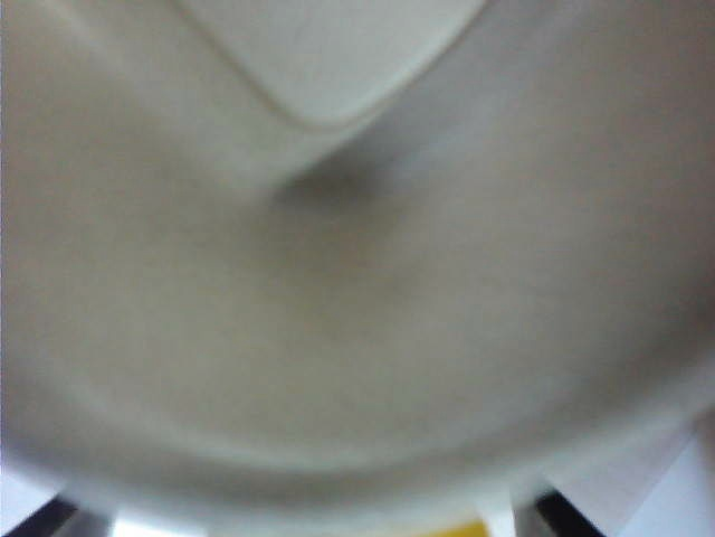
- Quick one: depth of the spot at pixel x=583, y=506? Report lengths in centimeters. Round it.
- 12 cm
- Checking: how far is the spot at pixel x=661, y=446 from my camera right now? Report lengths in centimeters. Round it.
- 12 cm
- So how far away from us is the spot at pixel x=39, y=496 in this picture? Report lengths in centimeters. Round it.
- 11 cm
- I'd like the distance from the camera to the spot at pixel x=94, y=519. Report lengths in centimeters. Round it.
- 8 cm
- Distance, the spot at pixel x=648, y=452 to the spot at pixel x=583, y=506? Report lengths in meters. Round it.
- 0.02 m
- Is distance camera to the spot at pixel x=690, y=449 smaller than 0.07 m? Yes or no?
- No
